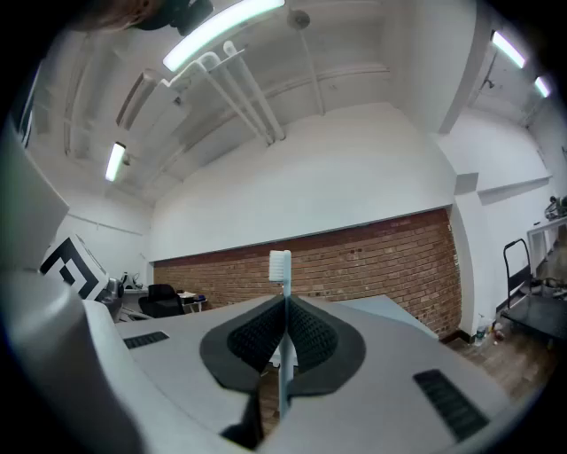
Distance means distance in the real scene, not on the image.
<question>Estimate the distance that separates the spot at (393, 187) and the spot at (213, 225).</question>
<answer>Best guess: 2.20 m.</answer>
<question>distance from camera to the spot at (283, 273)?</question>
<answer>I'd estimate 0.10 m.</answer>
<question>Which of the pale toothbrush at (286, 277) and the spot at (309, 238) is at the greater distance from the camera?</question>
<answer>The more distant is the spot at (309, 238).</answer>
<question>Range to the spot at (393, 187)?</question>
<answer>The spot at (393, 187) sits about 1.05 m away.</answer>
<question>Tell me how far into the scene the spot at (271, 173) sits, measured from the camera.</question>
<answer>About 1.61 m from the camera.</answer>
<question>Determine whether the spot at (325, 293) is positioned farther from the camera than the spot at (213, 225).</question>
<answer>No</answer>
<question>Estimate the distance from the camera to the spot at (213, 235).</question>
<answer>1.74 m or so.</answer>
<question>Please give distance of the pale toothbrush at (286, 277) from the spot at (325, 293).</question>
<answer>About 1.32 m apart.</answer>
